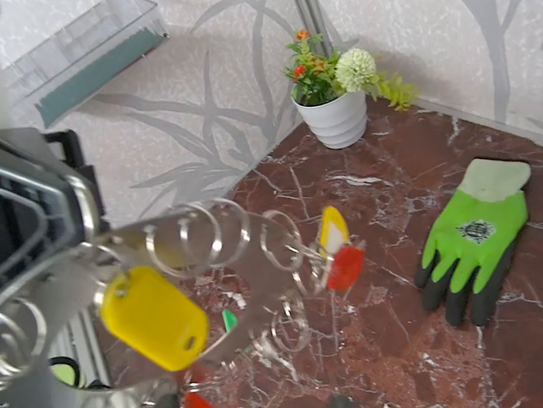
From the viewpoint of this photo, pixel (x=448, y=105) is 74.0 centimeters away.
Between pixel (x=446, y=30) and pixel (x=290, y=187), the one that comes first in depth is pixel (x=446, y=30).
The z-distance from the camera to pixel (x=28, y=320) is 11.6 centimeters.
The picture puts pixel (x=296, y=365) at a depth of 55.0 centimeters.
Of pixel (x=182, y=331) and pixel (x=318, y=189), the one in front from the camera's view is pixel (x=182, y=331).
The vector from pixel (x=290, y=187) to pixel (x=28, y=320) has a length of 66.6 centimeters.
